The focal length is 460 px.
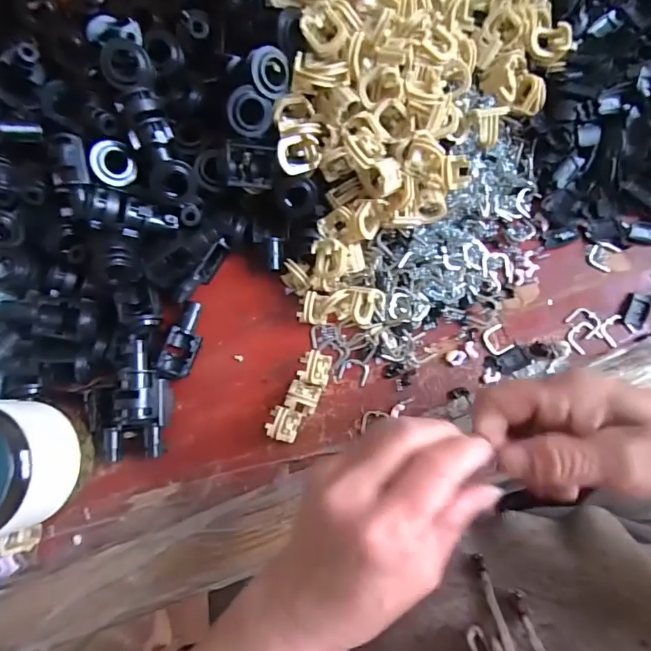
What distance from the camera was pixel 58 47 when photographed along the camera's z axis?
12.59 inches

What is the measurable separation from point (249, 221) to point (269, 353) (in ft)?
0.30

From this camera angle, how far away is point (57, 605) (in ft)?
0.94

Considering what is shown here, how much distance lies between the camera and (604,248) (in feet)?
1.03

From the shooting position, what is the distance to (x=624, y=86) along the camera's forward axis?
0.975 ft

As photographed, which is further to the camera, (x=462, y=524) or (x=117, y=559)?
(x=117, y=559)

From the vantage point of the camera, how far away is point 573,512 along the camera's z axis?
33.5 cm

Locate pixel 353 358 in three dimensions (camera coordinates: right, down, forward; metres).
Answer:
(0.020, 0.023, 0.315)

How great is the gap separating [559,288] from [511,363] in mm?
63

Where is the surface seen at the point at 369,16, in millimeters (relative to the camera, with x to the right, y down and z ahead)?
(27, -187, 275)

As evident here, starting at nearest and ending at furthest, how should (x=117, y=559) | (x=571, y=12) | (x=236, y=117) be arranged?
(x=236, y=117), (x=117, y=559), (x=571, y=12)

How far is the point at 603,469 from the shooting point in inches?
7.43

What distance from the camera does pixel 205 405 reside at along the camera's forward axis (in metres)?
0.32

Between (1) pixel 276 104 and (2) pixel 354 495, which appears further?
(1) pixel 276 104

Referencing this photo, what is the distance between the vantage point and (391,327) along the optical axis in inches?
12.35

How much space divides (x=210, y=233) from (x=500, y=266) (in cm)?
19.6

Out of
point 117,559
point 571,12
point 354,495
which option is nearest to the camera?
point 354,495

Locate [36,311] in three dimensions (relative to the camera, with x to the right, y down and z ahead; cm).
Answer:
(-18.2, -0.9, 28.7)

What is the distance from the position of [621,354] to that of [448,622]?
20.1 centimetres

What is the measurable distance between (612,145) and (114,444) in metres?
0.38

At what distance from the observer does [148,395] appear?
28.9 cm

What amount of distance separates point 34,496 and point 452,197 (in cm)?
32.5

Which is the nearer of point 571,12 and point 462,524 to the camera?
point 462,524
